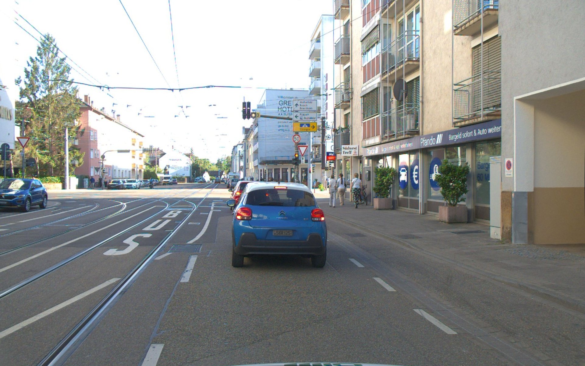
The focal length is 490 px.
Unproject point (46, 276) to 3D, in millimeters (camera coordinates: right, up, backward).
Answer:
(-4080, -1488, -7998)

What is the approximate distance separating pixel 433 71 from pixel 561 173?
8.37 metres

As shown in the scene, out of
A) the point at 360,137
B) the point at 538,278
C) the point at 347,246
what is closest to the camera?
the point at 538,278

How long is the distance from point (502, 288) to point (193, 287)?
4466mm

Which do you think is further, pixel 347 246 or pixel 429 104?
pixel 429 104

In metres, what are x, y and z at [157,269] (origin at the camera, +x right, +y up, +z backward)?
(-2.42, -1.47, -8.47)

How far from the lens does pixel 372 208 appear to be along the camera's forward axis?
934 inches

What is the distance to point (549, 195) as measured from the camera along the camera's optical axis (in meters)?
11.0

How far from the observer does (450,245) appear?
11166 millimetres

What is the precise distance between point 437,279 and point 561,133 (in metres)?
5.49

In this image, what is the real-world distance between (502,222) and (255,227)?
6.44m

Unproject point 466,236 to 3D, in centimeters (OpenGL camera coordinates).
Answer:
(425, -136, -1233)

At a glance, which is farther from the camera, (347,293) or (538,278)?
(538,278)

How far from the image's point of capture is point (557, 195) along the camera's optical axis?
36.1ft

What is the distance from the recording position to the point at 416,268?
883 centimetres

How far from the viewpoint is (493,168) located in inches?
470

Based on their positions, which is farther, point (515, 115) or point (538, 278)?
point (515, 115)

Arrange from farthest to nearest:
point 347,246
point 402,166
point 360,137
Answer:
1. point 360,137
2. point 402,166
3. point 347,246

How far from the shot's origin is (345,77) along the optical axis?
3187cm

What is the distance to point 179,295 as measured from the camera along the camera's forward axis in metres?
6.56

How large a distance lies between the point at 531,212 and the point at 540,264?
2557 millimetres

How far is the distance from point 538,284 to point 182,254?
6.62 m

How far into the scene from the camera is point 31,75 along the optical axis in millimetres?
67696
